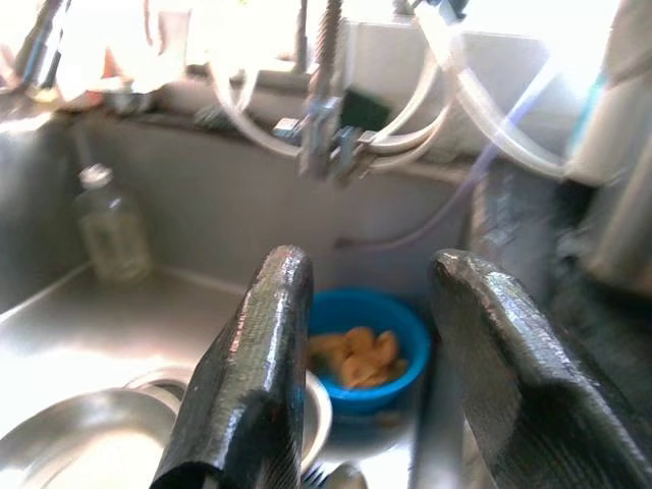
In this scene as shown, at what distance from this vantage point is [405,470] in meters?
0.36

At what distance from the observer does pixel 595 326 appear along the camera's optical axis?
0.20 metres

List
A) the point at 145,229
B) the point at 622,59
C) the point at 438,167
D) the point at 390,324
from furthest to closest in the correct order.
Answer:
the point at 145,229, the point at 390,324, the point at 438,167, the point at 622,59

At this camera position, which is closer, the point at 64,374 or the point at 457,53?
the point at 457,53

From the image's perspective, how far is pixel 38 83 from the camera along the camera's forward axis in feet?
0.88

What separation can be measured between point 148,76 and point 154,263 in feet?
0.86

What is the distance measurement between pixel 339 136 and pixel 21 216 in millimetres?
444

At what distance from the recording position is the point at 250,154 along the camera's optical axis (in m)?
0.48

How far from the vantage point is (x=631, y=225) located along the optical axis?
0.691ft

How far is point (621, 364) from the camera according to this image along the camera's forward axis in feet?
0.60

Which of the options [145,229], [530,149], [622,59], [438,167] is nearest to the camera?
[622,59]

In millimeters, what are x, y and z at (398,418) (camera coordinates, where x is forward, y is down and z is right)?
(400, 176, 76)

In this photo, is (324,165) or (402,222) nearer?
(324,165)

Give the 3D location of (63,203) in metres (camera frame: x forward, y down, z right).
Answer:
(0.547, -0.049, -0.347)

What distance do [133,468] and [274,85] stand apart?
39.5cm

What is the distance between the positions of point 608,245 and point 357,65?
0.30 meters

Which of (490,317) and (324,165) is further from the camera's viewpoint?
(324,165)

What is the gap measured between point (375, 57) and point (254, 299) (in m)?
0.41

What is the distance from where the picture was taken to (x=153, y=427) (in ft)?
1.24

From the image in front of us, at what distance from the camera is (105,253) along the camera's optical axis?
563mm

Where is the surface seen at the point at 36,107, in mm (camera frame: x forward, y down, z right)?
(535, -174, -376)

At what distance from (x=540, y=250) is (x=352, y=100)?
26.1 cm

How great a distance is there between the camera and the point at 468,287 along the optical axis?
0.08 m
